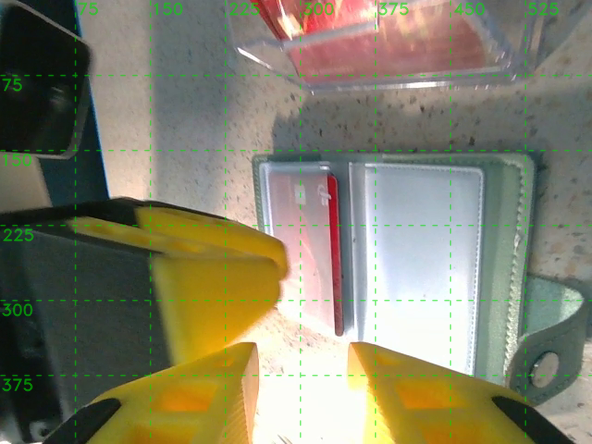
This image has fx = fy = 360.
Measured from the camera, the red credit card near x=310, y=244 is 19 cm away.
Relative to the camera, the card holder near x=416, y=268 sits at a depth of 15 cm.
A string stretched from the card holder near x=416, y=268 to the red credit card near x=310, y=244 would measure 6 cm.
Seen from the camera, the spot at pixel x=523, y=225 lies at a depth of 12 cm.
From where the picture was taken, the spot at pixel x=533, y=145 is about 11 cm away.
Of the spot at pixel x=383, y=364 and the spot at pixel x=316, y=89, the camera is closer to the spot at pixel x=383, y=364.
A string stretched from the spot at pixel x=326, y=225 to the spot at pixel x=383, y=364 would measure 11 cm.
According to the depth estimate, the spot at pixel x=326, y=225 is 18 cm from the camera.
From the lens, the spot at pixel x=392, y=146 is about 16 cm away.
